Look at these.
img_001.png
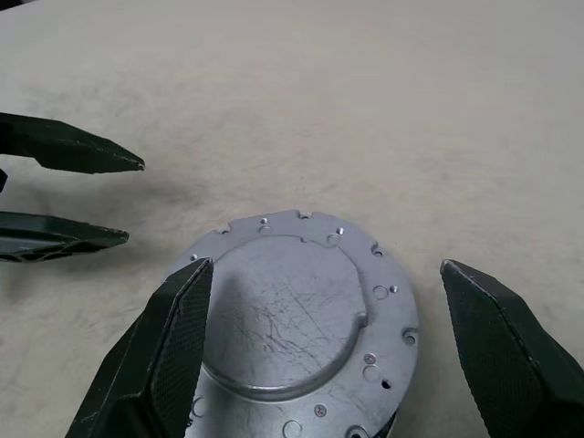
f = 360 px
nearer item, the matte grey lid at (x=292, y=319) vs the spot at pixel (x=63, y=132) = matte grey lid at (x=292, y=319)
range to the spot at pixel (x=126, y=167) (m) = 0.135
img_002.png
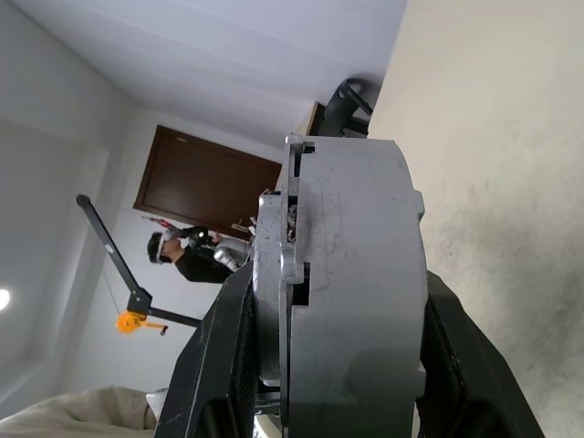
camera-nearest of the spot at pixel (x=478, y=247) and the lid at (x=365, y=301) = lid at (x=365, y=301)
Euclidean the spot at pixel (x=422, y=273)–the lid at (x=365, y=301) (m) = 0.012
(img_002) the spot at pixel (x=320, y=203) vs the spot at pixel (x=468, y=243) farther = spot at pixel (x=468, y=243)
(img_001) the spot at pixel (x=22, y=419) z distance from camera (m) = 0.099
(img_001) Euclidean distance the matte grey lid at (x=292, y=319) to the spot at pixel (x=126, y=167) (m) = 0.089
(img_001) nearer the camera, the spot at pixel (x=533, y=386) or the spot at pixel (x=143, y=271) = spot at pixel (x=533, y=386)
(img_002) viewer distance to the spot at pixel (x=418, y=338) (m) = 0.064
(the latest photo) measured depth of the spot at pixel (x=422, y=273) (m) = 0.065
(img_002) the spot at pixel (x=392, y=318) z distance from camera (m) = 0.064
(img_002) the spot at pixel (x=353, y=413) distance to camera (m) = 0.064
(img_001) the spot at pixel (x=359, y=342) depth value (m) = 0.084
